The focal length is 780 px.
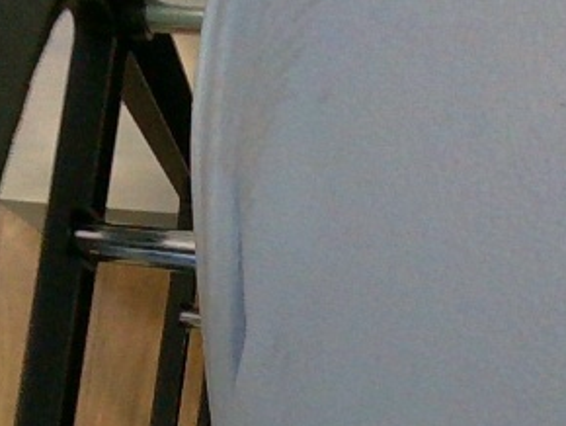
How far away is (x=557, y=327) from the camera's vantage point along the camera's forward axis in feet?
0.22

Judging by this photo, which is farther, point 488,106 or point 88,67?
point 88,67

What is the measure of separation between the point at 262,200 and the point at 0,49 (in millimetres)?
60

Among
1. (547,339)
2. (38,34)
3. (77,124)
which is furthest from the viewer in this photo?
(77,124)

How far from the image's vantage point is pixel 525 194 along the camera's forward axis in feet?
0.23

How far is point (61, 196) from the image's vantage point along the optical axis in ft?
0.54

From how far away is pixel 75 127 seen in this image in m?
0.17

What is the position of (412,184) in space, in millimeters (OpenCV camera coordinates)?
(11, -2, 71)

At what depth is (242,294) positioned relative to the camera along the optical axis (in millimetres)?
80

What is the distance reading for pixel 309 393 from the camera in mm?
72

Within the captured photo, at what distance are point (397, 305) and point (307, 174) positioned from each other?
15mm

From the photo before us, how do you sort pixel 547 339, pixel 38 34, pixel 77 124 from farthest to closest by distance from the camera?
1. pixel 77 124
2. pixel 38 34
3. pixel 547 339

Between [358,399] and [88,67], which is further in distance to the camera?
[88,67]

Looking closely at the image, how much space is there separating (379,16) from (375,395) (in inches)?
1.38

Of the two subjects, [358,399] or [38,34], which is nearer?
[358,399]

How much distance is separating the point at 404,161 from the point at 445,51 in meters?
0.01

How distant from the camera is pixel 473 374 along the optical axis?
2.64 inches

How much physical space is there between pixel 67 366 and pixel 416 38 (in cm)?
11.1

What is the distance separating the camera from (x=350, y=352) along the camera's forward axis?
0.230ft

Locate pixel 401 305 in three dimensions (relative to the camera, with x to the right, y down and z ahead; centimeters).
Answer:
(1.0, 0.8, 6.9)

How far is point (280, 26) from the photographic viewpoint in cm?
8.2

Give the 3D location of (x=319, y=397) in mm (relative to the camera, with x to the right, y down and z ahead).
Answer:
(3, 17, 71)

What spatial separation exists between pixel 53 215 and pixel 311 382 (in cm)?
10.7
